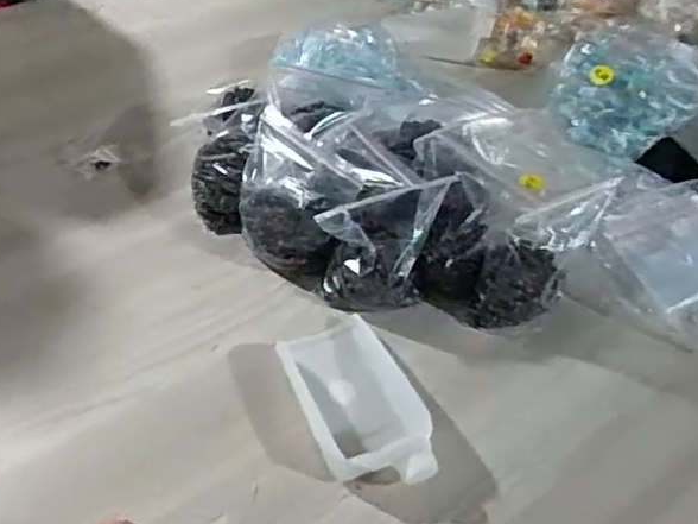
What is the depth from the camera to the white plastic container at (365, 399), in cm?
75.5
